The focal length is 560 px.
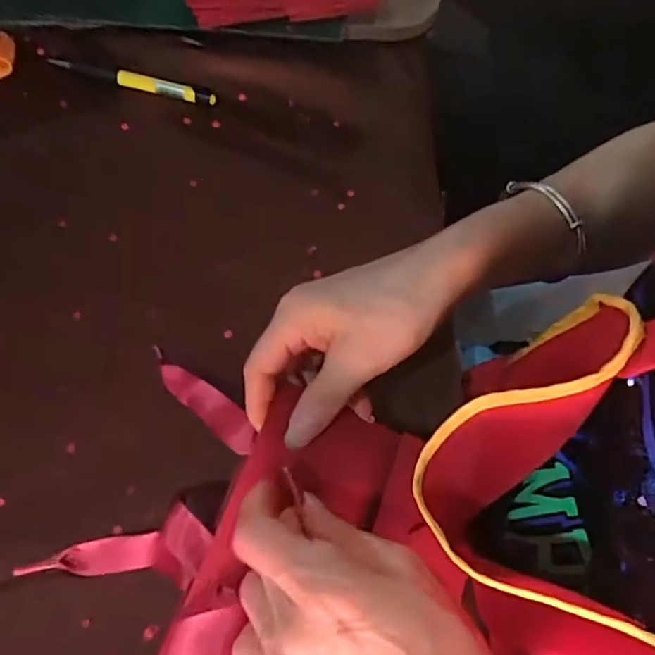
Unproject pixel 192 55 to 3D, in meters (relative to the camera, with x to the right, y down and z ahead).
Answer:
(-0.102, -0.206, 0.428)

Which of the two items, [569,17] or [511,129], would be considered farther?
[511,129]

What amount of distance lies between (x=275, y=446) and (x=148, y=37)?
338mm

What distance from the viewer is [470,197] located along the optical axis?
0.672 m

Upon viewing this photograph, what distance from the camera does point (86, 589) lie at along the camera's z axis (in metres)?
0.300

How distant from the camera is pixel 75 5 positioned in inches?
18.01

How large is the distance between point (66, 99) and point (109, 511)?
0.965 feet

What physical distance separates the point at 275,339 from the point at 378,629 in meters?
0.130

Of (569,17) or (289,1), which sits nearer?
(289,1)

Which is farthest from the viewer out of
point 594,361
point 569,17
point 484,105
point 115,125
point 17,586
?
point 484,105

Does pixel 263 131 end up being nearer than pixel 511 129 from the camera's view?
Yes

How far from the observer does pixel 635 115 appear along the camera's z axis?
564 millimetres

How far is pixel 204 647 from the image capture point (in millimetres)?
243

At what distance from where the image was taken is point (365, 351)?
10.29 inches

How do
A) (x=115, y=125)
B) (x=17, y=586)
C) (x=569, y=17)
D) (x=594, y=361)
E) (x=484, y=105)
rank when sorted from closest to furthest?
(x=594, y=361) < (x=17, y=586) < (x=115, y=125) < (x=569, y=17) < (x=484, y=105)

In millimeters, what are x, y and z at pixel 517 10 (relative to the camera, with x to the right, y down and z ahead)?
(164, -273, 487)

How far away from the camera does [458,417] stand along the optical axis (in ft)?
0.741

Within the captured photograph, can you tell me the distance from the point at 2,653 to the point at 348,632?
208mm

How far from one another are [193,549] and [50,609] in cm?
9.6

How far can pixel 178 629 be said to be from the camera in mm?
250

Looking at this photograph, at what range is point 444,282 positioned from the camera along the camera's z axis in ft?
0.855

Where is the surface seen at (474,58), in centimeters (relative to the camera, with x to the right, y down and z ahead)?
(13.9, -25.5, 53.5)

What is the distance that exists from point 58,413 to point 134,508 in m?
0.074
